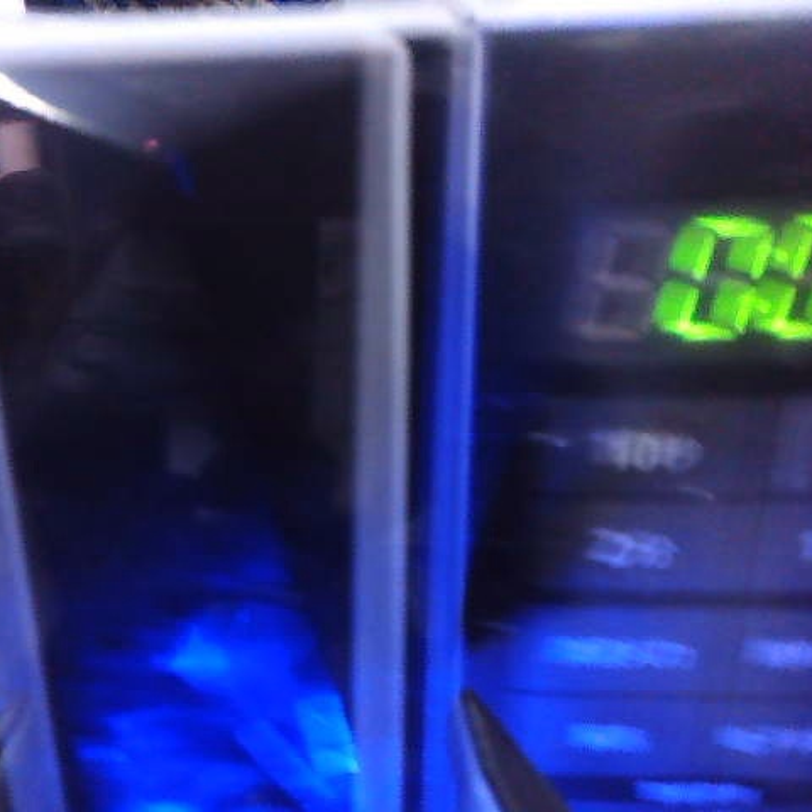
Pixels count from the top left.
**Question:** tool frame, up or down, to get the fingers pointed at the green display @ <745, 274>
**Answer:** Up.

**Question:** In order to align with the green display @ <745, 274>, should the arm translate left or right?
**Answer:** Right.

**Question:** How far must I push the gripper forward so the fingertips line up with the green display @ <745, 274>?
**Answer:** 2.5 cm.

